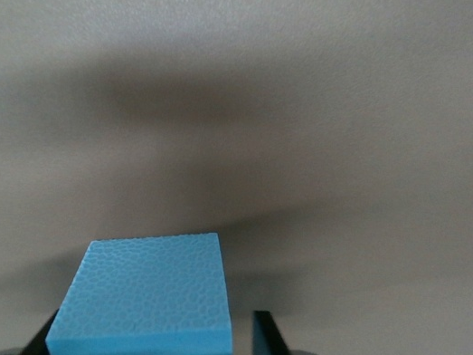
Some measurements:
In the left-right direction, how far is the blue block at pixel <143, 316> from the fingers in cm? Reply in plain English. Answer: To be in line with the blue block at pixel <143, 316>, the fingertips should slide 0.4 centimetres left.
